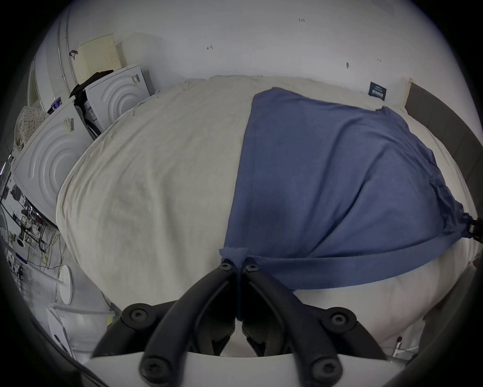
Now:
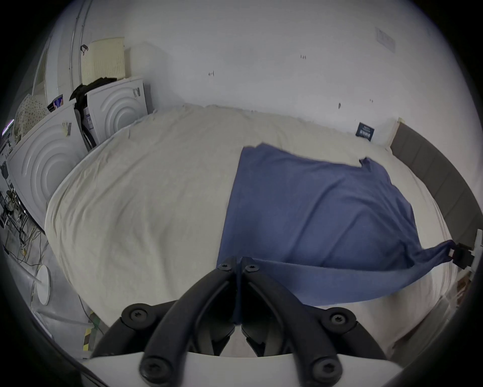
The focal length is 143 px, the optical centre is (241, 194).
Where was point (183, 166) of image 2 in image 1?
[189, 118]
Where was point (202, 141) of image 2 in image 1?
[208, 99]
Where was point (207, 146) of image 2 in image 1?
[214, 100]
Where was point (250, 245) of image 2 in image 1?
[273, 172]
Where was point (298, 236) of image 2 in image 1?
[329, 163]
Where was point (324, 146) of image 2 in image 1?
[337, 96]
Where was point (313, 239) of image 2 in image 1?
[346, 168]
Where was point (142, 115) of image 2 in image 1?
[145, 97]
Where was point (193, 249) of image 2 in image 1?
[201, 185]
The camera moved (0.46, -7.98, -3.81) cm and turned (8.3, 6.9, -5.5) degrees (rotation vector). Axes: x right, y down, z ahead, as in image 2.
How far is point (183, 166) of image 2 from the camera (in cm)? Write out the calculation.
Match in image 1: (189, 118)
Lens distortion: too large to triangulate
Depth by eye ≈ 34.9 cm
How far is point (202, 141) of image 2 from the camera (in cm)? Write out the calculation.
Match in image 1: (208, 99)
Lens distortion: too large to triangulate
Depth by eye ≈ 44.6 cm
